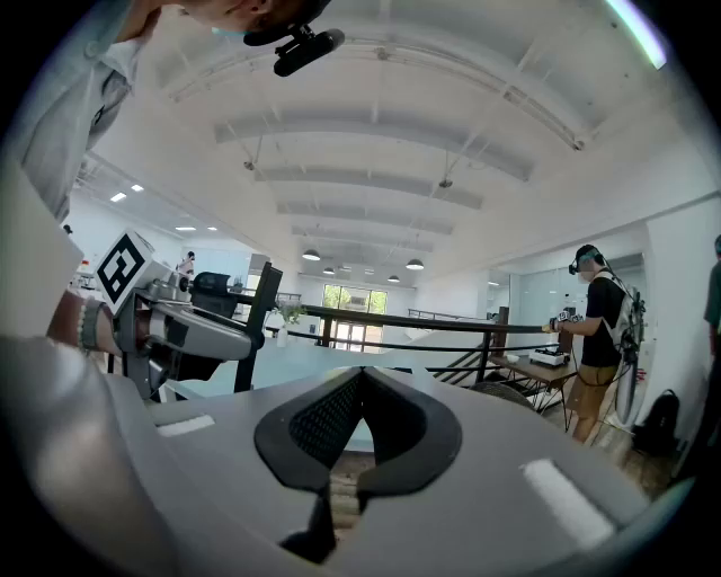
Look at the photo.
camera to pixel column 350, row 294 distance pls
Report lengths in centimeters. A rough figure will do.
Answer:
623 cm from the camera.
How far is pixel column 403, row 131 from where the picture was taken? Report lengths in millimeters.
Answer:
2012 mm, roughly.
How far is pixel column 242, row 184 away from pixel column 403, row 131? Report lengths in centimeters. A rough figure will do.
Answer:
About 395 cm.
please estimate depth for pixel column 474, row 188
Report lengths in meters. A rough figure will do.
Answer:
Estimated at 3.00 m.
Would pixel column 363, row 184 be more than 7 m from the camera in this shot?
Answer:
no
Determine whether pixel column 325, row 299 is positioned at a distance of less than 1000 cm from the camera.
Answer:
yes
